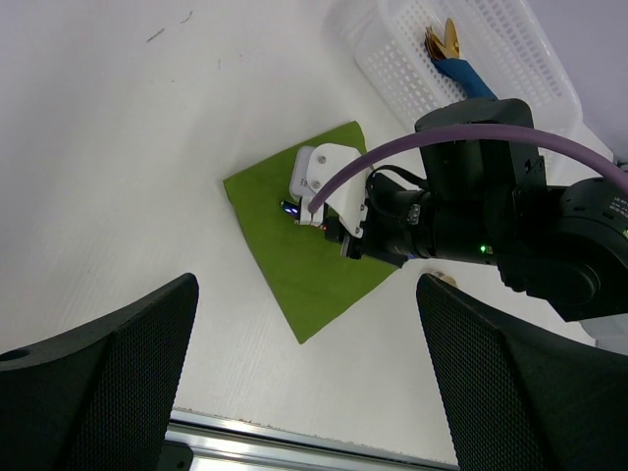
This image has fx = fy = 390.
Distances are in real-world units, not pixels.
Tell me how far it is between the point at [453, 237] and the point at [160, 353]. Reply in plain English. 22.9 centimeters or so.
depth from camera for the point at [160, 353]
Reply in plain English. Roughly 11.5 centimeters from the viewpoint.
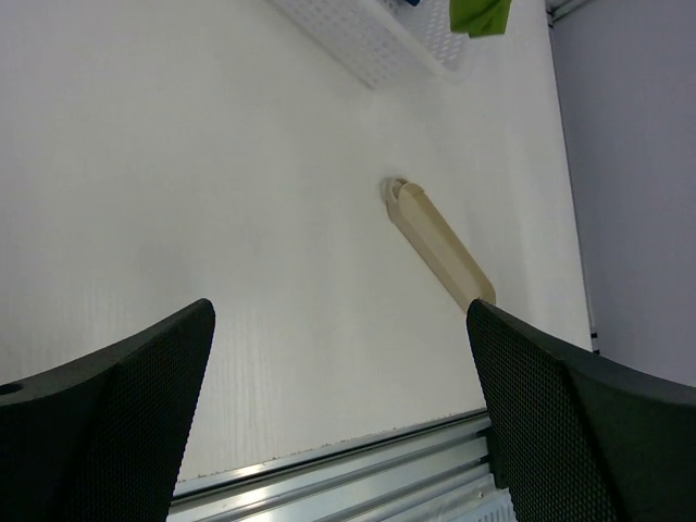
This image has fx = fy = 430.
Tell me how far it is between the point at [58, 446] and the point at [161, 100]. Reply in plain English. 31.7 centimeters or so.
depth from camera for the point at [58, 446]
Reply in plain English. Roughly 7.1 centimeters from the viewpoint.
